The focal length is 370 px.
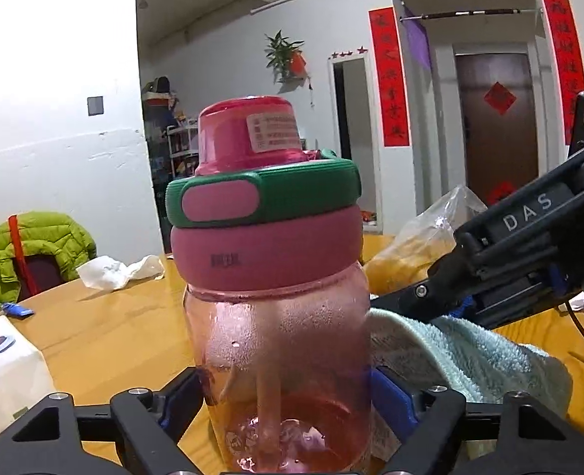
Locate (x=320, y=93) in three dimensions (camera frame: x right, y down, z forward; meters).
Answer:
(0.297, -1.552, 3.780)

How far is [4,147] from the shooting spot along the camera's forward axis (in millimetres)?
1462

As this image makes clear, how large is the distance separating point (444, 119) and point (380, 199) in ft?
5.687

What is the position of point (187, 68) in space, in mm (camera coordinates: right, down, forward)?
(-1401, -2345, 4592)

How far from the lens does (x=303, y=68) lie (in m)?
3.793

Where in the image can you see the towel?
[463, 357]

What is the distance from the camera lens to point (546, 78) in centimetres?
344.0

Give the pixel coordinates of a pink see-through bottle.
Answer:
(284, 343)

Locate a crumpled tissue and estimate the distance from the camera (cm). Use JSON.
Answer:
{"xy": [115, 271], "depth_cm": 69.7}

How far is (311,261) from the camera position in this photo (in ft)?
0.347

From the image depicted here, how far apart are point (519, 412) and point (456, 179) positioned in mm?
4787

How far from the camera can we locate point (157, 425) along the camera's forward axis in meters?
0.079

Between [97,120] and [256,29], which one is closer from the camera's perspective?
[97,120]

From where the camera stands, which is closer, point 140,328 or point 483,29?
point 140,328

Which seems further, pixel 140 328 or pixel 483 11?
pixel 483 11

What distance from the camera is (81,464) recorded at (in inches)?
2.20

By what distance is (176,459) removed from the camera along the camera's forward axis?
65 mm

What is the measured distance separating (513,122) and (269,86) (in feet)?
9.926

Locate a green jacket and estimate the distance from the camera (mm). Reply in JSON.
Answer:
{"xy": [53, 231], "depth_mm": 1499}

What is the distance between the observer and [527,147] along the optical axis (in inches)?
155.04

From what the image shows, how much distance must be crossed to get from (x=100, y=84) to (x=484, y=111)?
426.9 centimetres

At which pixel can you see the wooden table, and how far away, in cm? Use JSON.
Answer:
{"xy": [105, 328], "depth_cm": 50.5}
